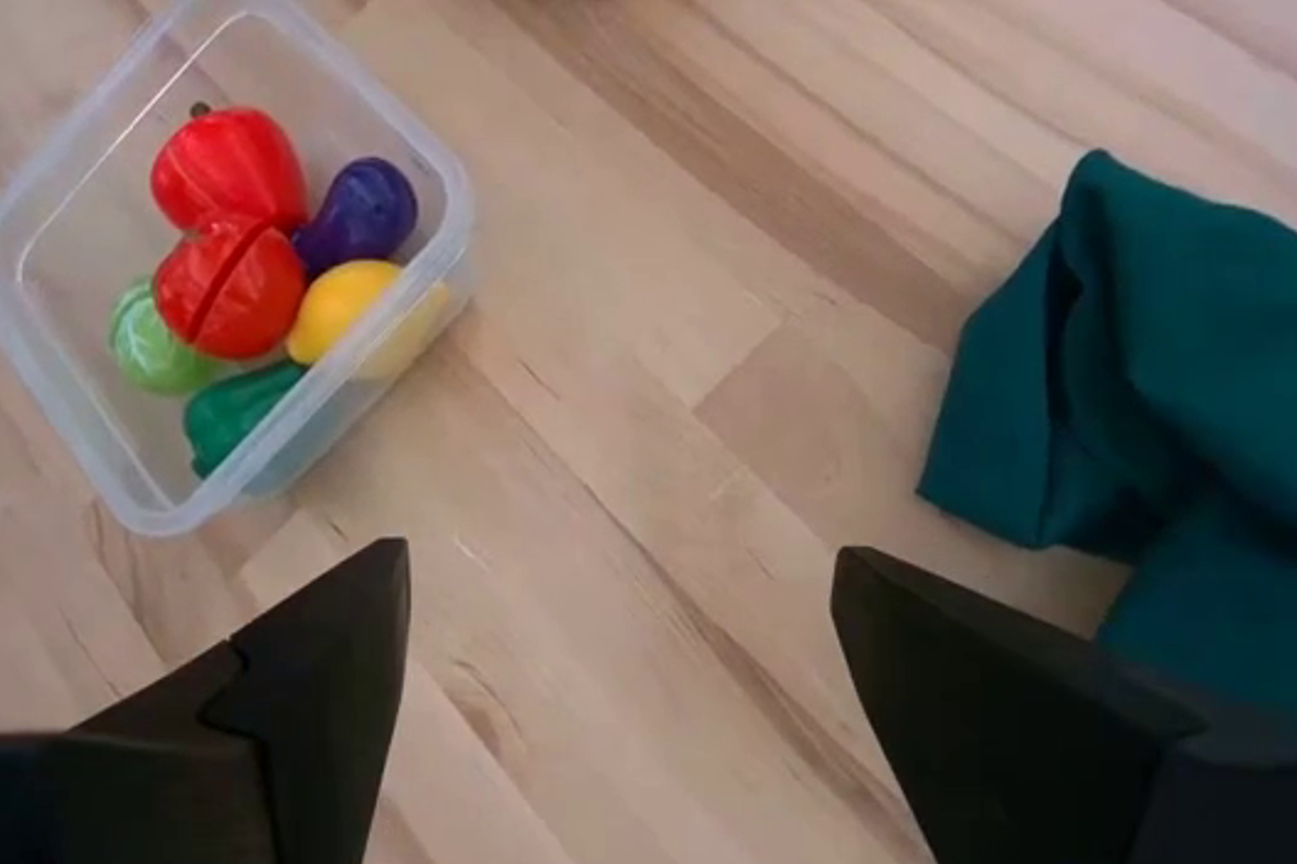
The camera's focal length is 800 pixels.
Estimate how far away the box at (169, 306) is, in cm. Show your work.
Physical size ≈ 16.7 cm
Edge pixels: (54, 427), (381, 86)
Size in the image = √((381 − 54)² + (427 − 86)²) = 472 px
Distance = focal length × physical size / size in the image = 800 × 16.7 / 472 = 28.3 cm
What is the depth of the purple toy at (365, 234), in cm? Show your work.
Physical size ≈ 3.2 cm
Edge pixels: (326, 195), (387, 256)
Size in the image = √((387 − 326)² + (256 − 195)²) = 86 px
Distance = focal length × physical size / size in the image = 800 × 3.2 / 86 = 29.8 cm
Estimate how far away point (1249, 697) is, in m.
0.189
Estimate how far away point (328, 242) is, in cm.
30.9
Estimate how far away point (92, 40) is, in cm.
41.6
